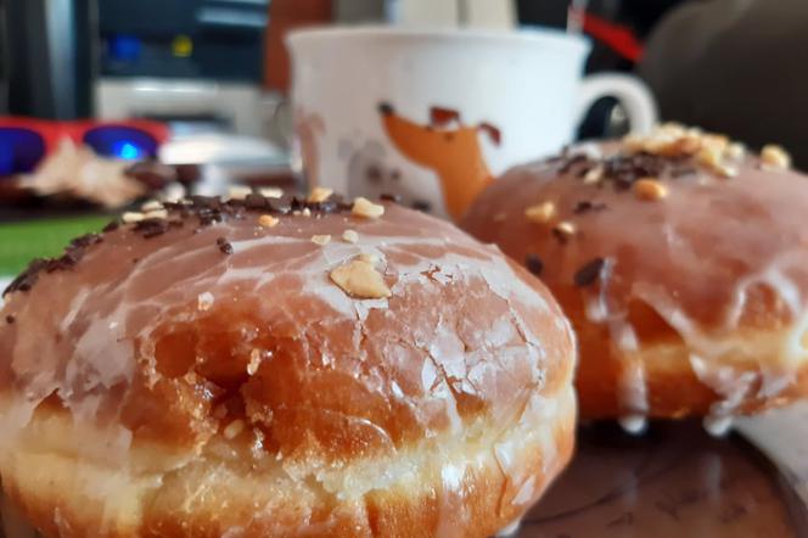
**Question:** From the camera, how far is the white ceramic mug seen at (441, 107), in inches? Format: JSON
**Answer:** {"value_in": 15.7}

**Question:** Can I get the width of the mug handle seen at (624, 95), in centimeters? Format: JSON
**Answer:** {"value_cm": 2.8}

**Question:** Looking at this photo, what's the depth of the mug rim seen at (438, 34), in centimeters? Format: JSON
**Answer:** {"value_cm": 39.4}

